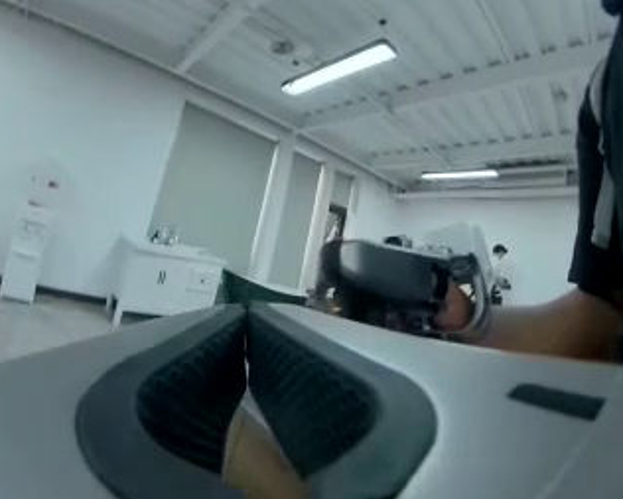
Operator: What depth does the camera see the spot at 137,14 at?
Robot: 6.1ft.
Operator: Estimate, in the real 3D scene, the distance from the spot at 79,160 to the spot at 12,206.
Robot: 2.6ft.
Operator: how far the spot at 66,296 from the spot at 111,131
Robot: 5.9ft.
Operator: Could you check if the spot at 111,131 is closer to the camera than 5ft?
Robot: No.
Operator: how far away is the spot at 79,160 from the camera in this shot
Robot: 7.3ft.
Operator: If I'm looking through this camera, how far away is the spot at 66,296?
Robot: 7.9ft.
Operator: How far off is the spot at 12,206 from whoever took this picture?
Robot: 6.2ft.
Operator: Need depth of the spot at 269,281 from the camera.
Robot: 14.2ft.
